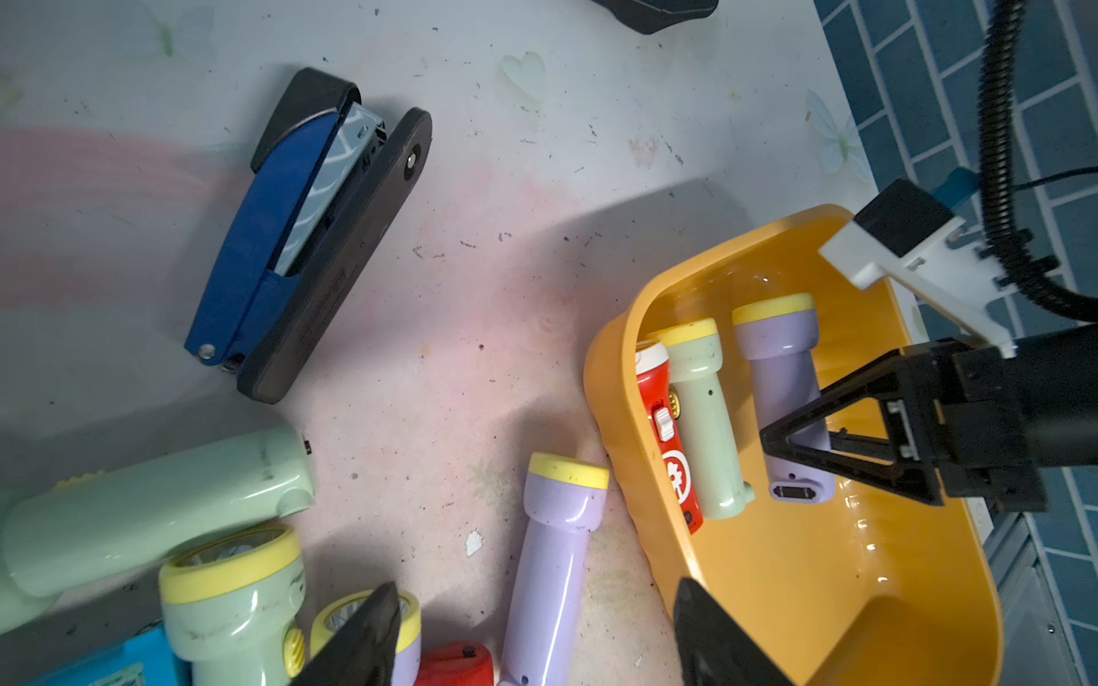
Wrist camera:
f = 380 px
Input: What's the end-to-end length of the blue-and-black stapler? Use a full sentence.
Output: The true length of the blue-and-black stapler, not its pixel size, is 136 millimetres.
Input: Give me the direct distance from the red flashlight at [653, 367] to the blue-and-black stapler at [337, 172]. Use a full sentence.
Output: A string stretched from the red flashlight at [653, 367] to the blue-and-black stapler at [337, 172] would measure 189 millimetres.
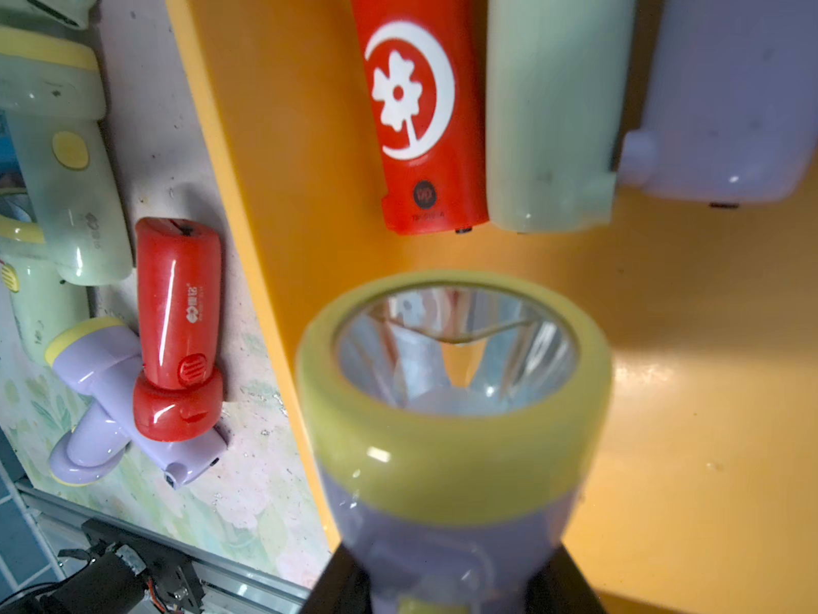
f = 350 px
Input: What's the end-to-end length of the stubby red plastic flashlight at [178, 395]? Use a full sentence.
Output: The true length of the stubby red plastic flashlight at [178, 395], not its pixel size, is 124 millimetres.
